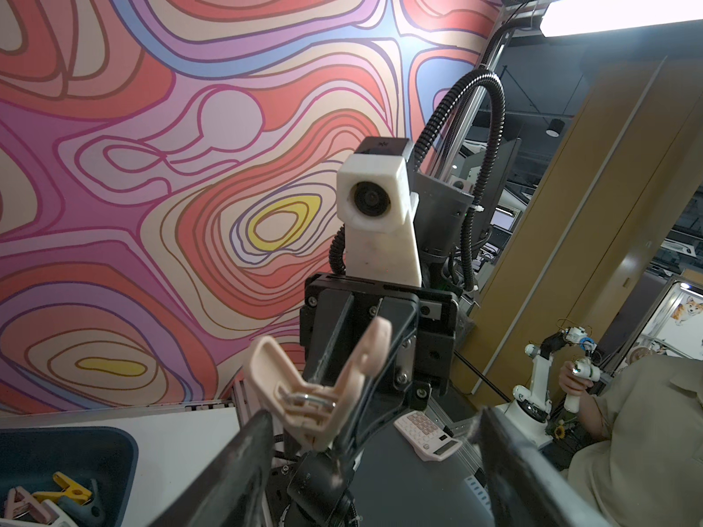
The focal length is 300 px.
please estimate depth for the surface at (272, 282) Around 60.7 cm.
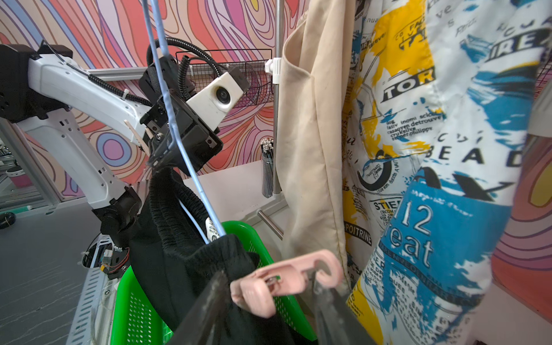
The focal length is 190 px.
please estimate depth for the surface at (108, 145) Around 67.7 cm.
